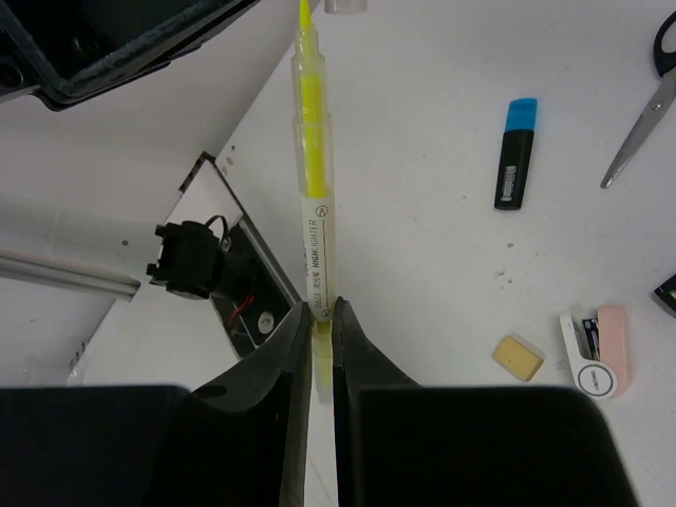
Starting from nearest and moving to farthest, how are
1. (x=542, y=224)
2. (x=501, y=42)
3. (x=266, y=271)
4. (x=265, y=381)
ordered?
(x=265, y=381) → (x=542, y=224) → (x=501, y=42) → (x=266, y=271)

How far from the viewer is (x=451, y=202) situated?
0.420 m

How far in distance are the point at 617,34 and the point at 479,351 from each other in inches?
11.80

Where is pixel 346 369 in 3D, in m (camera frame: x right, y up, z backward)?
(0.001, -0.023, -0.085)

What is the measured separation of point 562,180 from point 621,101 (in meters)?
0.076

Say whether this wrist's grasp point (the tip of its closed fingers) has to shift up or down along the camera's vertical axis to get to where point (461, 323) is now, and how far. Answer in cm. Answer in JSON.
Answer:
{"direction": "down", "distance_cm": 4.2}

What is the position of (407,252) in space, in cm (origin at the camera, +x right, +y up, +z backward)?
(7.0, 0.3, -43.8)

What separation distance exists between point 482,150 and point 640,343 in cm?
21.8

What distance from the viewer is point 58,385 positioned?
34.74 inches

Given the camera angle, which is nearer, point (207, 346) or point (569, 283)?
point (569, 283)

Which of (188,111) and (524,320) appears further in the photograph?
(188,111)

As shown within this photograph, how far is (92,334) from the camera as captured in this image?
0.907 metres

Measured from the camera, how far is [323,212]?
116mm

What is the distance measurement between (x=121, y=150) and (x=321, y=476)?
0.780 m

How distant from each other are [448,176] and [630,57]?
6.99 inches

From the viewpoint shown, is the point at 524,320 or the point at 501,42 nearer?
the point at 524,320

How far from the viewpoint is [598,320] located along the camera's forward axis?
0.293 m

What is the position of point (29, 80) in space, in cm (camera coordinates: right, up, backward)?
(-8.2, 4.7, -10.9)

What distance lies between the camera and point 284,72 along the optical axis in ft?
2.254

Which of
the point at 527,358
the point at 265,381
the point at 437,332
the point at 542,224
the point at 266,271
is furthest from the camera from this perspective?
the point at 266,271

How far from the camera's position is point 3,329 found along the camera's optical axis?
0.798 metres

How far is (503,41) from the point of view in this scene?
1.408ft

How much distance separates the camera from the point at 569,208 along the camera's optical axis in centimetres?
34.5

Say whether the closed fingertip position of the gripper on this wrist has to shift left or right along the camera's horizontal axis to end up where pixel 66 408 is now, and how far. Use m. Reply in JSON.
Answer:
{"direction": "left", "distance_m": 0.017}

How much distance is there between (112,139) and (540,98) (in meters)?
0.649

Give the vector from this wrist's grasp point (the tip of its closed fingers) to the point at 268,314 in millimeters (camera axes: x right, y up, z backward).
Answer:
(-88, -56, -396)

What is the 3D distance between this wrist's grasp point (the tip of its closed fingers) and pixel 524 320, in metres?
0.254
